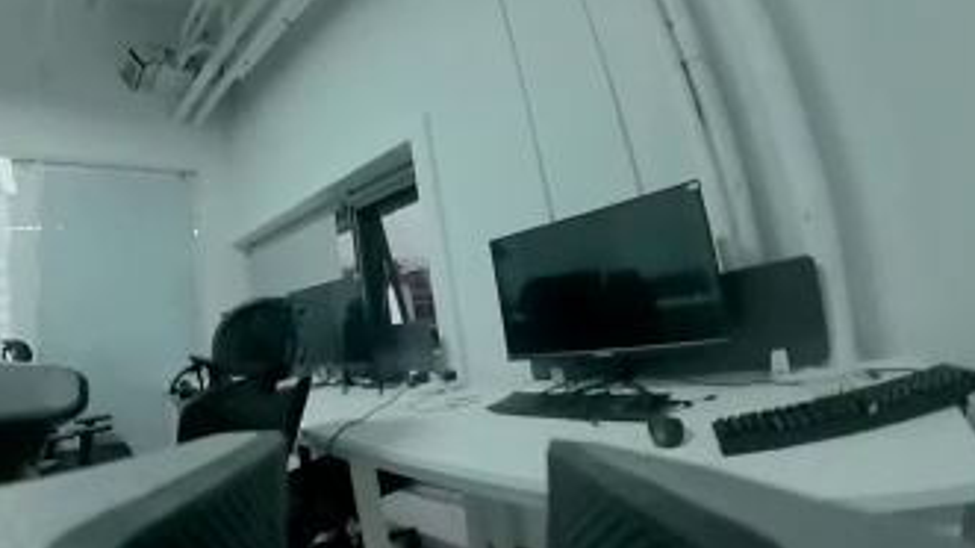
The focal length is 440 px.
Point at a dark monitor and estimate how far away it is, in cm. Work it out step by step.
Pixel: (625, 278)
Edge pixels: (595, 212), (620, 352)
Apparent span = sqrt((620 - 595)**2 + (352 - 212)**2) = 142 px
Real span ~ 34.8 cm
Depth = focal length * real span / apparent span = 440 * 34.8 / 142 = 107.8 cm
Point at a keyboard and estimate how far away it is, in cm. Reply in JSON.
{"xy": [782, 419], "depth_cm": 55.8}
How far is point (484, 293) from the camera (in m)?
1.602
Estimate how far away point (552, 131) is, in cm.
142.7
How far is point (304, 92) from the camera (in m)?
2.591
